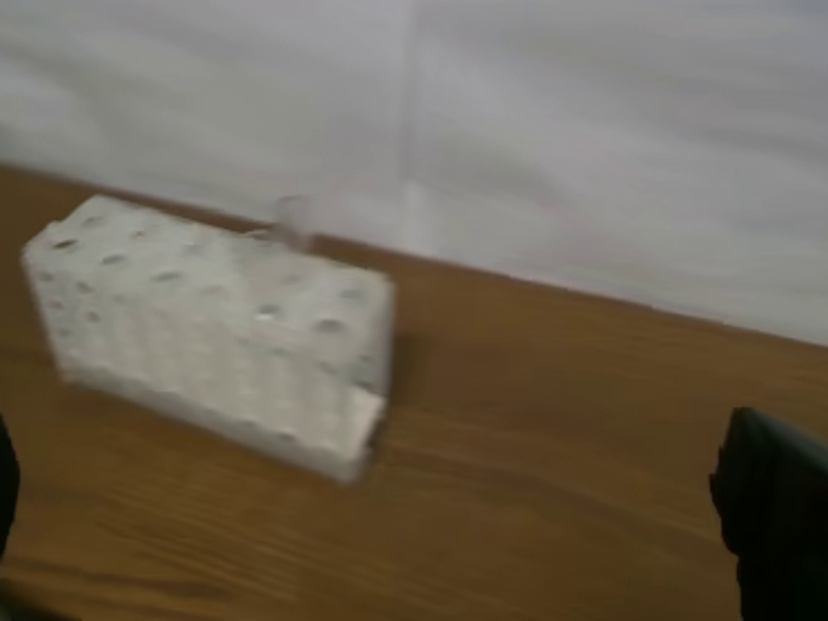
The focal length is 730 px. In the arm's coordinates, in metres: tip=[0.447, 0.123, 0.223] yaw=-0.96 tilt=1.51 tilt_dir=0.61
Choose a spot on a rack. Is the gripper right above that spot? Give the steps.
Rack: at (212, 343)
Going straight down, the gripper lands: below the image
Gap right in the image ≈ -0.071 m
Gap up in the image ≈ 0.196 m
Image right, in the arm's axes = (cos(yaw), sin(yaw)) = (cos(-0.96), sin(-0.96)) = (0.574, -0.819)
Image up, in the arm's axes = (-sin(yaw), cos(yaw)) = (0.819, 0.574)
Move = gap right * image right + gap up * image up = -0.071 * (0.574, -0.819) + 0.196 * (0.819, 0.574) = (0.120, 0.171) m
Target = tip + move = (0.447, 0.123) + (0.120, 0.171) = (0.567, 0.294) m
Distance to move = sqrt(0.120^2 + 0.171^2) = 0.209 m
Lined up (within 0.02 m)? 0.209 >= 0.02, so no
